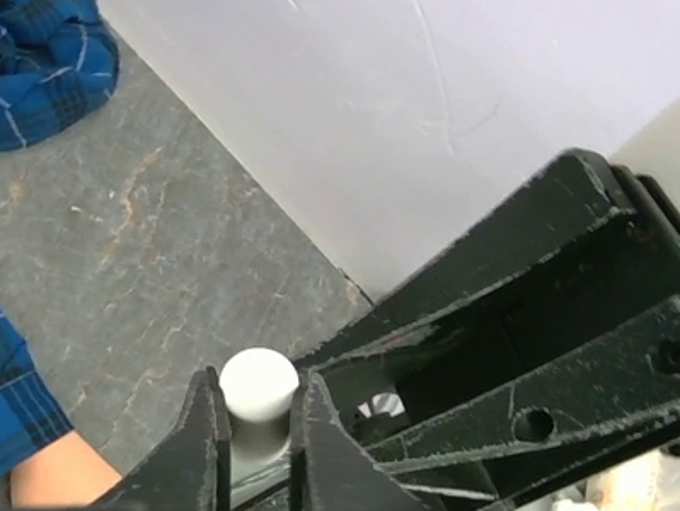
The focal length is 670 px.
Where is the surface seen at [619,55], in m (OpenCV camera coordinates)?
(0.254, -0.182, 0.652)

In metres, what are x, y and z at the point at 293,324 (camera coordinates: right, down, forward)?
(-0.052, 0.077, 0.735)

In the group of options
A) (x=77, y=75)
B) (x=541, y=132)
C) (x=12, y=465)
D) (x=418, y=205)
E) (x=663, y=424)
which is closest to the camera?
(x=663, y=424)

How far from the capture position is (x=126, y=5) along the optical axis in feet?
2.761

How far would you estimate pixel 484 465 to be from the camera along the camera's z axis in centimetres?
19.0

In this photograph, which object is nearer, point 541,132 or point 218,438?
point 218,438

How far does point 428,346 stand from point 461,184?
1.976 feet

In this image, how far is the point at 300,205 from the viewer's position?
0.870 metres

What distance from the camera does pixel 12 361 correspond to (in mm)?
467

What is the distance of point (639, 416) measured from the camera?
0.150 m

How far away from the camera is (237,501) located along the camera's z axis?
0.514 feet

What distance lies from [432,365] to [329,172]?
2.122 ft

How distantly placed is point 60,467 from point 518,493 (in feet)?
1.249

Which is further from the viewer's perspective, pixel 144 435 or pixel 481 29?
pixel 481 29

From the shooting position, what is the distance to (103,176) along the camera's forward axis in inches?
26.61

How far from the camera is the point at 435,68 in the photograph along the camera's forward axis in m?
0.727

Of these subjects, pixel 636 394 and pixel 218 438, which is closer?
pixel 218 438

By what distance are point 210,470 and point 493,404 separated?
0.091 m

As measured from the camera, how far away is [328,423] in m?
0.111

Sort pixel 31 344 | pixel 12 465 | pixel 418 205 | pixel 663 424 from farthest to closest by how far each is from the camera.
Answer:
1. pixel 418 205
2. pixel 31 344
3. pixel 12 465
4. pixel 663 424

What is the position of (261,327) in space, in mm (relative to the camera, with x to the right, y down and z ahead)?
(-84, 77, 703)

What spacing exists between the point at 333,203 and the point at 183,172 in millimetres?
198

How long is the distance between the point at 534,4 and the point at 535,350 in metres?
0.557
